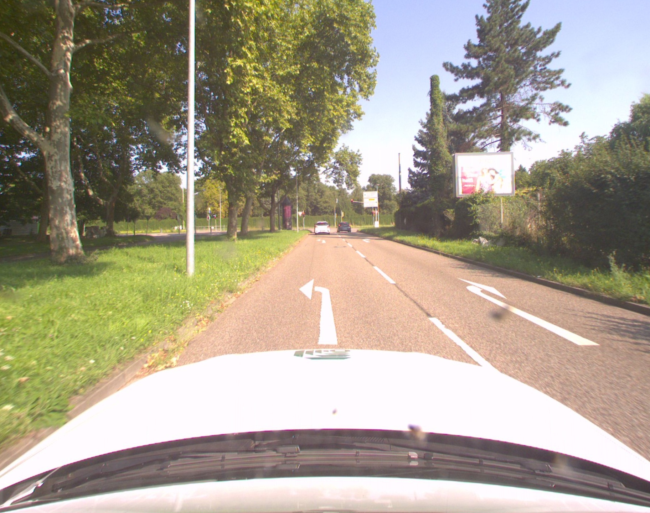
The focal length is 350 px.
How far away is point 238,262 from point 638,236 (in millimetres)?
9689

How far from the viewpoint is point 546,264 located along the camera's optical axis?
935 centimetres

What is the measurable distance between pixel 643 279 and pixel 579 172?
448cm

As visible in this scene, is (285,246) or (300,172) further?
(300,172)

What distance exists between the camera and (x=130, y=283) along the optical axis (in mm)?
5699

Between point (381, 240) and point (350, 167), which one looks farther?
point (350, 167)

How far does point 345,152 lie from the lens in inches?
1687

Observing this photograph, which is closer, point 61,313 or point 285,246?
point 61,313

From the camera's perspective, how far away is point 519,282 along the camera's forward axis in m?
8.30

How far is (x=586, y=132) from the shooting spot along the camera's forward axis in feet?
103

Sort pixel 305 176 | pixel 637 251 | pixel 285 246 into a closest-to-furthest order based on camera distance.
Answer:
pixel 637 251 < pixel 285 246 < pixel 305 176

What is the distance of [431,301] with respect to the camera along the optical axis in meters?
6.46

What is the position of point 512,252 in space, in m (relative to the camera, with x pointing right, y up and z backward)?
(6.56, 0.17, -12.31)

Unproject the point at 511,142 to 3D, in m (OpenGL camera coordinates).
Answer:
(13.01, 7.90, -23.73)

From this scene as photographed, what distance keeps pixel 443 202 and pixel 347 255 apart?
11.7 meters

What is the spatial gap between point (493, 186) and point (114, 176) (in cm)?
4530

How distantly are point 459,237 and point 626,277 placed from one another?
13.9 metres

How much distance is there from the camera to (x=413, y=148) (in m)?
35.5

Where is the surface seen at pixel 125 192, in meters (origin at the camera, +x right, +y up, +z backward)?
(-24.97, 7.90, -42.10)

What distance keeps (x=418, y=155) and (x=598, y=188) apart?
29855 millimetres

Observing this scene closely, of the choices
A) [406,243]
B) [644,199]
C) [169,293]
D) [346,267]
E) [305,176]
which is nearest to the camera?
[169,293]

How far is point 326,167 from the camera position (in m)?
43.0

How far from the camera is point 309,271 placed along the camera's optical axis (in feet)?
33.6
